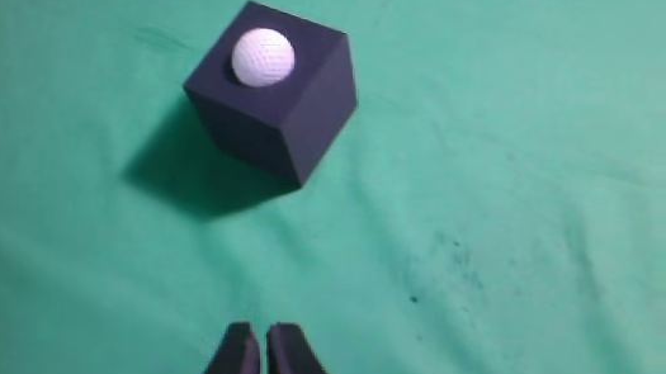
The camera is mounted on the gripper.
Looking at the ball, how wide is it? That'd be about 4.0 centimetres.
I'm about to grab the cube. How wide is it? 11.0 centimetres, roughly.
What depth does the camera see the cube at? I'd estimate 38.5 centimetres.
